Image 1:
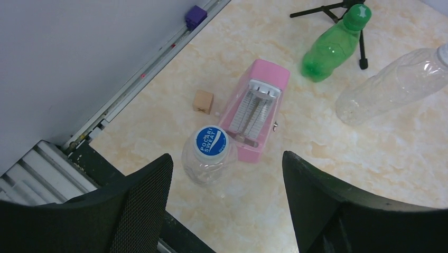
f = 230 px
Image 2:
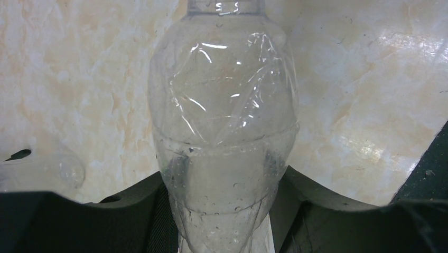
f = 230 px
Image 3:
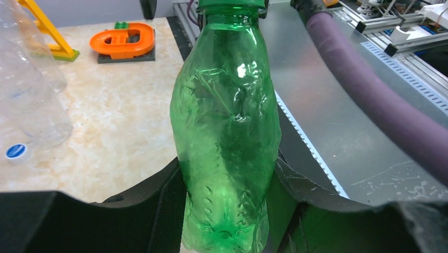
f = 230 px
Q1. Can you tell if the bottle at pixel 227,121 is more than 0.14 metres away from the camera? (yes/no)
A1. no

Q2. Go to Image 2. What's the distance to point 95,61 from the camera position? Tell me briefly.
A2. Measured from the camera, point 95,61 is 0.296 metres away.

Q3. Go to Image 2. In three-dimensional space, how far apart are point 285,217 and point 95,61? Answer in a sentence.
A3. A straight line from point 285,217 to point 95,61 would be 0.305 metres long.

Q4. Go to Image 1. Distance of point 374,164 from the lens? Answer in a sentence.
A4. From where the picture was taken, point 374,164 is about 0.413 metres away.

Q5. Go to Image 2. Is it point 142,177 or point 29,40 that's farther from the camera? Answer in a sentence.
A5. Out of point 142,177 and point 29,40, the one further from the camera is point 29,40.

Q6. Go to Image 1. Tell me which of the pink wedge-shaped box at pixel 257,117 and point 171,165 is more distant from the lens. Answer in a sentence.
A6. Of the pink wedge-shaped box at pixel 257,117 and point 171,165, the camera is farther from the pink wedge-shaped box at pixel 257,117.

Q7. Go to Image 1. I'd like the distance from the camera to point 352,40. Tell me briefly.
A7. The depth of point 352,40 is 0.334 metres.

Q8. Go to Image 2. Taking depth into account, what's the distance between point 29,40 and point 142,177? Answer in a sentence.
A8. Point 142,177 lies at a distance from point 29,40 of about 0.285 metres.

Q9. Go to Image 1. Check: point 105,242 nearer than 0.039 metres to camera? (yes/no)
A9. no

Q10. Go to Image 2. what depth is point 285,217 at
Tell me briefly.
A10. The distance from the camera to point 285,217 is 0.102 metres.

